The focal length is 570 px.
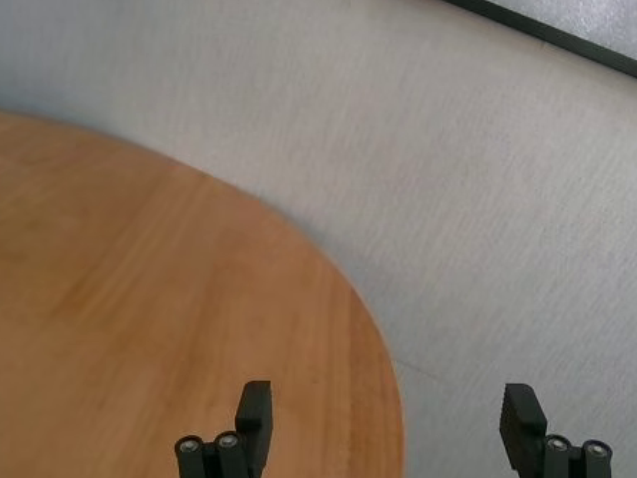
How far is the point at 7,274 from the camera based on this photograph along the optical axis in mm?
379

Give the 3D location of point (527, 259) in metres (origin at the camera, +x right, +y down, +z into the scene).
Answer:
(0.202, 0.020, 0.533)

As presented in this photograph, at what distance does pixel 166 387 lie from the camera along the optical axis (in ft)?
1.098

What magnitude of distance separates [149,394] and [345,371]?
13.4cm

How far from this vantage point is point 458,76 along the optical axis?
0.491m

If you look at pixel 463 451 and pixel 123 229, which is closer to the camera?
pixel 123 229

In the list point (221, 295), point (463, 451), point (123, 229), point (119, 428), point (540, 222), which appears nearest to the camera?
point (119, 428)

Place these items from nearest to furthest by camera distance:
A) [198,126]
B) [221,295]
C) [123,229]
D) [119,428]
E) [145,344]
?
[119,428], [145,344], [221,295], [123,229], [198,126]

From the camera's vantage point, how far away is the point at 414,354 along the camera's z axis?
0.610m

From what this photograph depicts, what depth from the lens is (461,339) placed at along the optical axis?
1.924ft

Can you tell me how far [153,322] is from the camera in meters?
0.380

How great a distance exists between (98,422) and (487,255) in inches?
14.98

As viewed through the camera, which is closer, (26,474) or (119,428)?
(26,474)

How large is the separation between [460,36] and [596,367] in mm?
350

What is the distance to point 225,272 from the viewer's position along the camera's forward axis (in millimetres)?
456

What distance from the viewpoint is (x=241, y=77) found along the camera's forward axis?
1.816 ft

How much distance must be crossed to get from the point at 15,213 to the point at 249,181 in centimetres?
22.5

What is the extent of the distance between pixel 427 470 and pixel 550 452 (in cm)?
58.3

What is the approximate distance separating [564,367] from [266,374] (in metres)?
0.349

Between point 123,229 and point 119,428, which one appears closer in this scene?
point 119,428

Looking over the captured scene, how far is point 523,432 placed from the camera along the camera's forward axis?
143 mm

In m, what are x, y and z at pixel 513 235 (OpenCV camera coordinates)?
(0.186, -0.003, 0.528)

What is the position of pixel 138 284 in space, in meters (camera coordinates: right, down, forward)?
(-0.129, 0.032, 0.411)
